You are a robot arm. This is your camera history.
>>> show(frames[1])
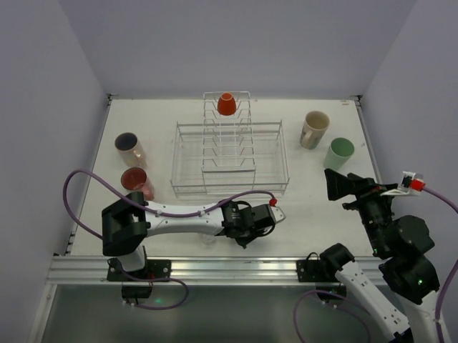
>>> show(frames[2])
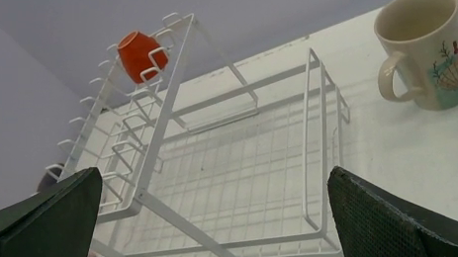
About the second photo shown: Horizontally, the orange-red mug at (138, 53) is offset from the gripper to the left.
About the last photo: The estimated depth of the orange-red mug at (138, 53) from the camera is 21 inches.
